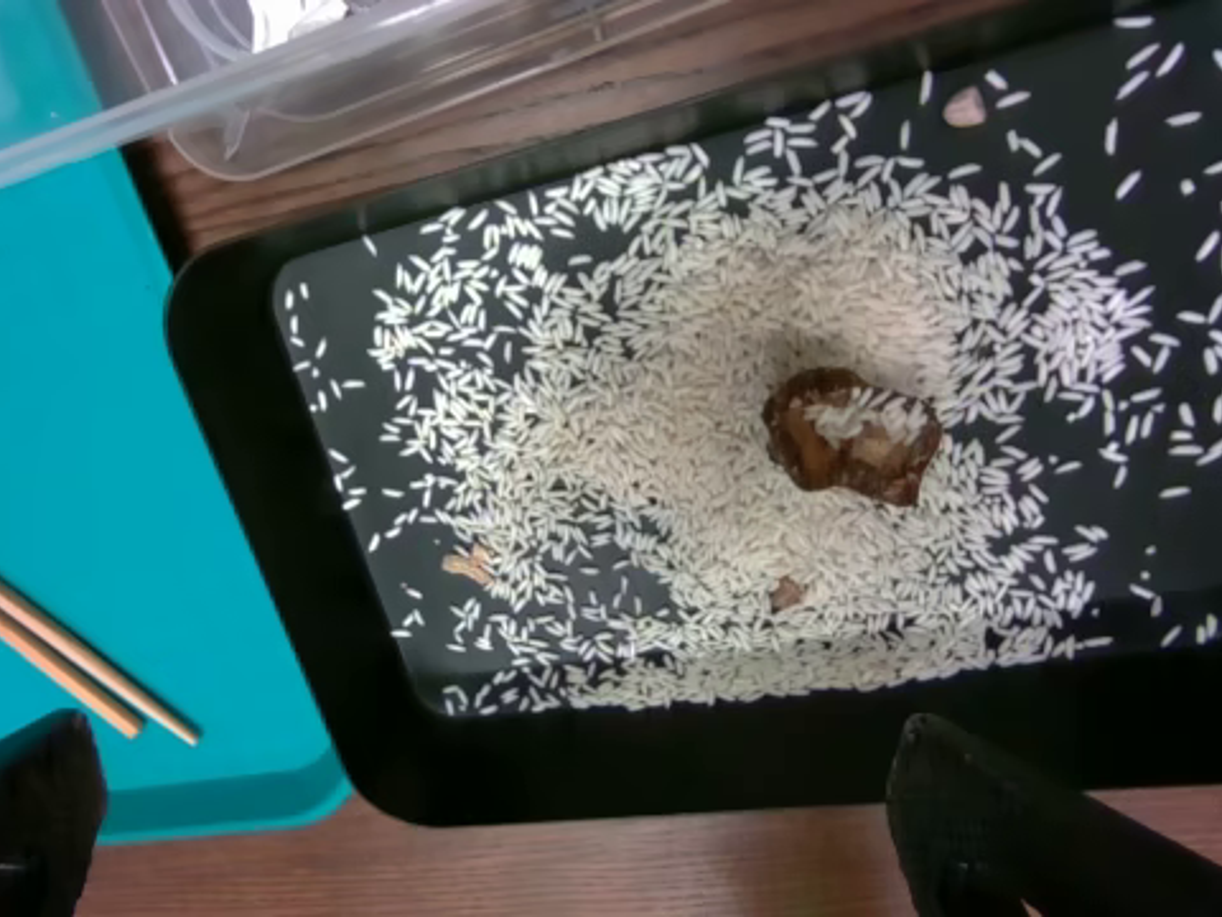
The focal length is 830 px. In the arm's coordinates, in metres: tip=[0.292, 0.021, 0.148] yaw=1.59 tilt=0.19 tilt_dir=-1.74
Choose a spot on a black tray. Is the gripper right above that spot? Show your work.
Black tray: at (1136, 722)
Where the gripper would land: (597, 376)
Error right in the image ≈ 0.152 m
Error up in the image ≈ -0.084 m
Image right, in the arm's axes = (cos(yaw), sin(yaw)) = (cos(1.59), sin(1.59)) = (-0.019, 1.000)
Image up, in the arm's axes = (-sin(yaw), cos(yaw)) = (-1.000, -0.019)
Move = error right × image right + error up × image up = 0.152 × (-0.019, 1.000) + (-0.084) × (-1.000, -0.019) = (0.081, 0.154) m
Target = tip + move = (0.292, 0.021) + (0.081, 0.154) = (0.373, 0.175) m
Distance to move = √(0.081² + 0.154²) = 0.174 m
Lined up (within 0.02 m)? 0.174 ≥ 0.02, so no
